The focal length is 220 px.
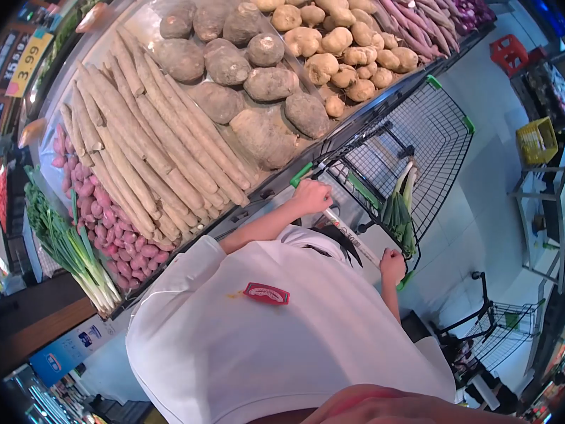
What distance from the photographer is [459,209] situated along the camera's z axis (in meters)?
1.497

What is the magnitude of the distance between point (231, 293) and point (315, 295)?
0.128 meters

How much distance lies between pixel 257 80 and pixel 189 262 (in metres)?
0.484

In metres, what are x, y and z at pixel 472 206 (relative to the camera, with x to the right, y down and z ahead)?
(1.787, -0.048, 1.454)

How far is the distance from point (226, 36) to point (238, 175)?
0.426 metres

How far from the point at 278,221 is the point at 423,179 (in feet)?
2.951

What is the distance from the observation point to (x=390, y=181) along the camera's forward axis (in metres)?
1.108

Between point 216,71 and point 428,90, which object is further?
point 428,90

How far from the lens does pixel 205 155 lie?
544mm

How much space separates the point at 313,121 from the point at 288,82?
0.455 feet

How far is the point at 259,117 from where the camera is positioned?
1.813 ft

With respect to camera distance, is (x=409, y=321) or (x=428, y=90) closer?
(x=428, y=90)

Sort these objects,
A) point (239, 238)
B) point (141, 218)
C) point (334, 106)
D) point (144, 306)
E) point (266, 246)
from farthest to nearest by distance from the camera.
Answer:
point (334, 106) → point (141, 218) → point (239, 238) → point (266, 246) → point (144, 306)

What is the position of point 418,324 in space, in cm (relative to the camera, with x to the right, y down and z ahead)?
(135.1, 114.2, 164.2)

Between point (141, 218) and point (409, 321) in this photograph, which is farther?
point (409, 321)

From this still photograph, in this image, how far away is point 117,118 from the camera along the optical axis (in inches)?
16.03

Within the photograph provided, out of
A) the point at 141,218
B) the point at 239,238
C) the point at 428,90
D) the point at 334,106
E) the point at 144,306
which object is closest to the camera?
the point at 144,306

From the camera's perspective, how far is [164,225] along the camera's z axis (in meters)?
0.609

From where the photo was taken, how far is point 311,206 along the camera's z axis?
57.7 centimetres

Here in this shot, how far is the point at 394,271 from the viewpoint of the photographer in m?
0.601

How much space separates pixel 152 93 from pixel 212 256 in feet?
1.554

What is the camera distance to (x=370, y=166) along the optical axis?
1123 mm

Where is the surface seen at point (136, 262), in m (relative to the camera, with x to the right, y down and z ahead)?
(-0.596, 0.206, 0.724)
